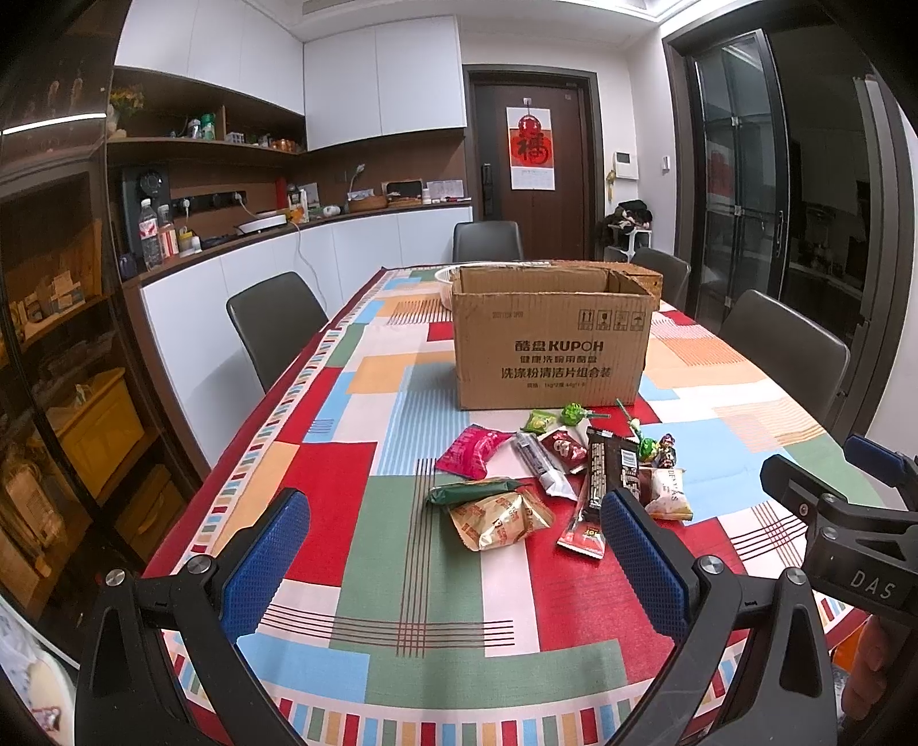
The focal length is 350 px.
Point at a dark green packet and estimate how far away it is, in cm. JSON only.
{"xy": [457, 493], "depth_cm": 28.0}
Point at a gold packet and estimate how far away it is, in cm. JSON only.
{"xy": [502, 519], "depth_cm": 25.1}
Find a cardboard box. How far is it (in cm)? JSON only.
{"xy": [540, 335], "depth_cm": 37.8}
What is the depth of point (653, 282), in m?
0.722
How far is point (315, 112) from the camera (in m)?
1.580
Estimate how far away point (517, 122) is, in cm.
201.3
